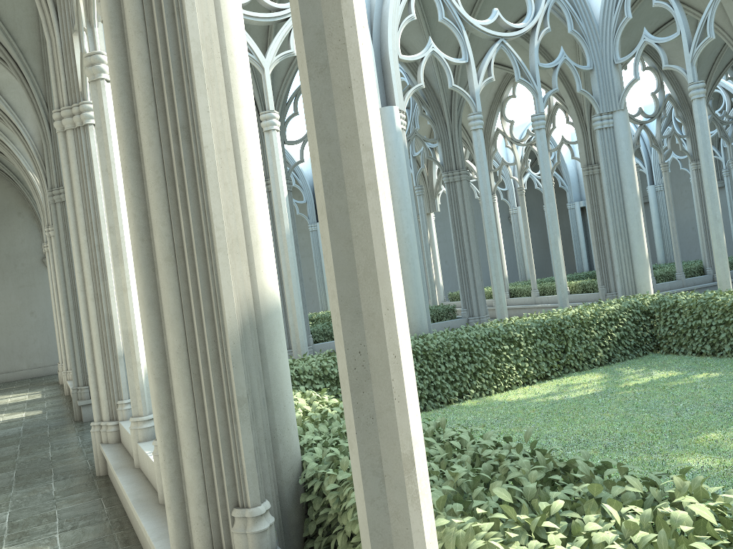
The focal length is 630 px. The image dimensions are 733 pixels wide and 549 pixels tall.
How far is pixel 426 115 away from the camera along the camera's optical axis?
49.2 feet

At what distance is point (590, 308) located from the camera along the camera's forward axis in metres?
9.16

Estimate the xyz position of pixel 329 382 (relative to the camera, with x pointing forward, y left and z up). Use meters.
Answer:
(7.14, 0.41, -1.21)

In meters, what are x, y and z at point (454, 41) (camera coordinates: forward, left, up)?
(14.31, -1.99, 5.25)

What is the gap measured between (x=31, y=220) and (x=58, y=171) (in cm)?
1283

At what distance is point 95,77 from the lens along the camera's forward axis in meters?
5.64

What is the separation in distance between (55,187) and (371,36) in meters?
6.15

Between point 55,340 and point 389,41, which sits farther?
point 55,340

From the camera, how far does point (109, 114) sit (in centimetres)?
567

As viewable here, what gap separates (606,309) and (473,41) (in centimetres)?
789

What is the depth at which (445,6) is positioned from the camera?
957 centimetres

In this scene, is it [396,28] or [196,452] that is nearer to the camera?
[196,452]

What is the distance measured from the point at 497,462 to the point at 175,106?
2.13 meters

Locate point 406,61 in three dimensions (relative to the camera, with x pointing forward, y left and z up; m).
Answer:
(9.21, -0.58, 3.09)

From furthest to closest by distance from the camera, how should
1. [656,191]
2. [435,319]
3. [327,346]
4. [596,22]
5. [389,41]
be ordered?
[656,191] > [435,319] > [327,346] > [596,22] > [389,41]

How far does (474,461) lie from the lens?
2.91 m

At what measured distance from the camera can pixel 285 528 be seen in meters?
3.03

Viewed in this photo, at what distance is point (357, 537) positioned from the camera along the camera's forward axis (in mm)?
2600

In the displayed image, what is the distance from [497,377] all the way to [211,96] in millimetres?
6243

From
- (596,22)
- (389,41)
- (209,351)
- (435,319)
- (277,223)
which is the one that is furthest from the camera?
(435,319)

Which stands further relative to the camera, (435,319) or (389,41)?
(435,319)

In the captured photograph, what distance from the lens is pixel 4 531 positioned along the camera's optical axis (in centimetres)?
546

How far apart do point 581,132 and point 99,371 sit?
14346mm
